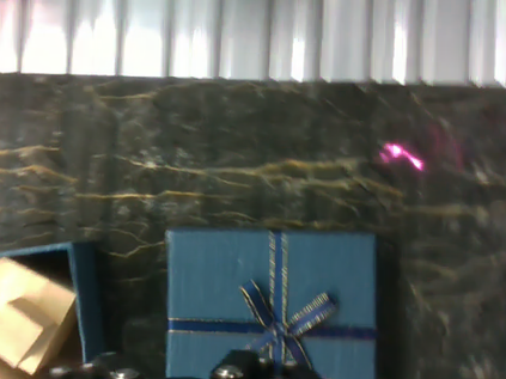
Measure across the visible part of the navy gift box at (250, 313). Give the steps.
Physical span: about 14.6 cm
Opposite edges: (168, 312), (374, 316)
Apparent span = sqrt((374 - 168)^2 + (316 - 312)^2) = 206 px
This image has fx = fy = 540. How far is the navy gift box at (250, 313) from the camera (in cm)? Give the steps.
Distance from the camera = focal length * physical span / apparent span = 540 * 14.6 / 206 = 38.3 cm
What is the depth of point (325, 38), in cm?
42.9
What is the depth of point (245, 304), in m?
0.387
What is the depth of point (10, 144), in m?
0.431
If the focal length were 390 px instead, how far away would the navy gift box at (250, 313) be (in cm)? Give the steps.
Distance from the camera = focal length * physical span / apparent span = 390 * 14.6 / 206 = 27.6 cm
